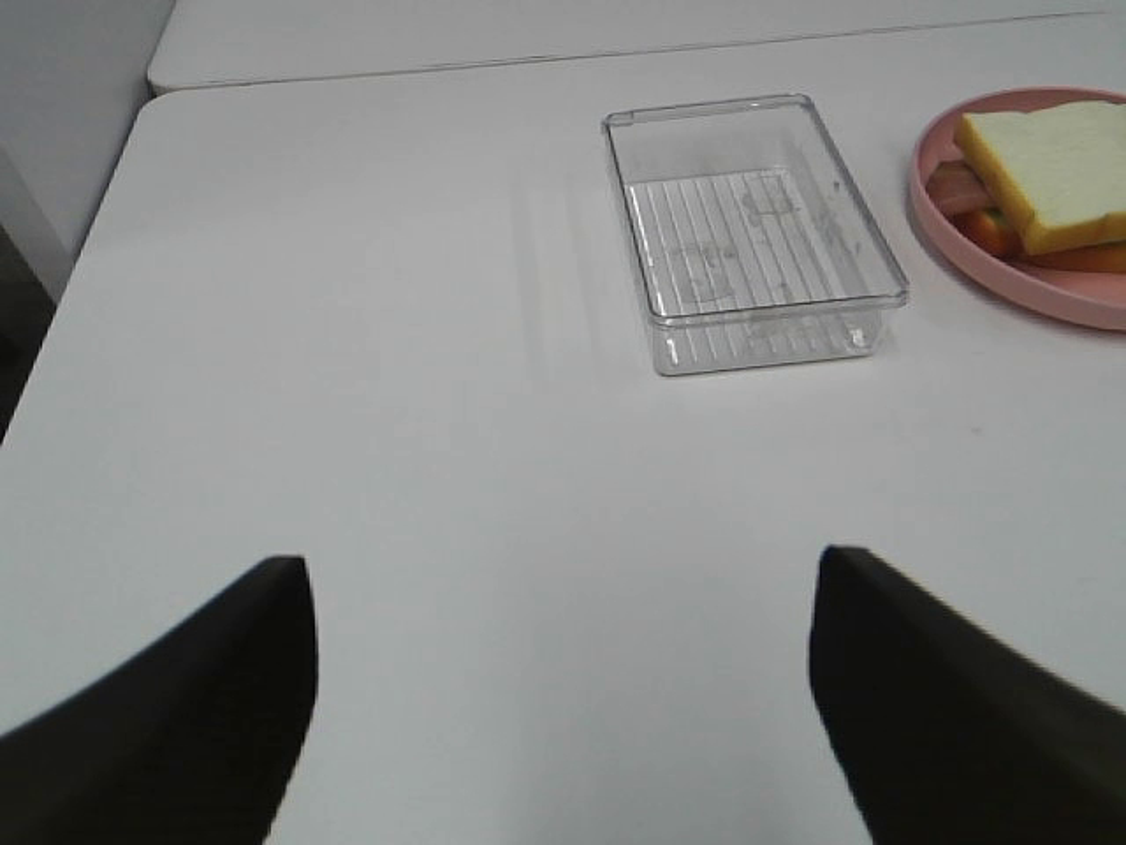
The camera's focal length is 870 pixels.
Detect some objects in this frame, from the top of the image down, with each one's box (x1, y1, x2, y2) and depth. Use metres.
- pink plate: [910, 88, 1126, 331]; 0.465 m
- bread slice: [955, 100, 1126, 255]; 0.492 m

